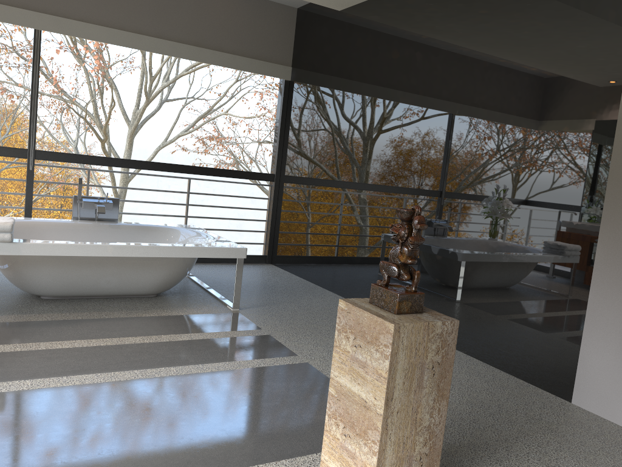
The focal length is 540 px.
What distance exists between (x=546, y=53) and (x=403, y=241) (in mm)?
2151

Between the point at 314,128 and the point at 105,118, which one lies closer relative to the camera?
the point at 314,128

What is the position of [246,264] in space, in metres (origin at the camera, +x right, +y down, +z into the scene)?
(-0.75, 0.42, 6.34)

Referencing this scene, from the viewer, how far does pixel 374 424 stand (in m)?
1.78

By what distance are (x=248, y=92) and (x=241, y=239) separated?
39.3 feet

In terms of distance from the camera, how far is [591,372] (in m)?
2.99

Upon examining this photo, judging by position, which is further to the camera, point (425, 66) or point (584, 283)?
point (425, 66)

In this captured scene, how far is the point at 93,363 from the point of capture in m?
2.91

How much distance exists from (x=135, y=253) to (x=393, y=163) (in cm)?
221

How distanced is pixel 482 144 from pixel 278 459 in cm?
255

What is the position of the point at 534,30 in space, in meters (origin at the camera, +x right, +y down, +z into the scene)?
(1.41, -1.25, 3.41)

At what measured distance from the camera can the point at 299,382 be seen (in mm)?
2956

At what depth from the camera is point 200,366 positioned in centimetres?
303

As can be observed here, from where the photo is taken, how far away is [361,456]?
184 cm

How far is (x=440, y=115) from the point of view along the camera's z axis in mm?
4105

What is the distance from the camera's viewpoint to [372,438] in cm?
178

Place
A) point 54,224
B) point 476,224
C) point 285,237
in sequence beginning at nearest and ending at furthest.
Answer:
point 476,224, point 54,224, point 285,237

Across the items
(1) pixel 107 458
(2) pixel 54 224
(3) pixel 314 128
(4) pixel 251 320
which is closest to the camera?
(1) pixel 107 458

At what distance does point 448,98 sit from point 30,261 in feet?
10.6

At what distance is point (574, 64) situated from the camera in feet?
10.3

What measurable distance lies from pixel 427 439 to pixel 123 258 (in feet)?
9.31

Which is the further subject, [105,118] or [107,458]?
[105,118]

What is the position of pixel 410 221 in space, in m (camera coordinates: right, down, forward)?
(0.35, -0.02, 1.90)
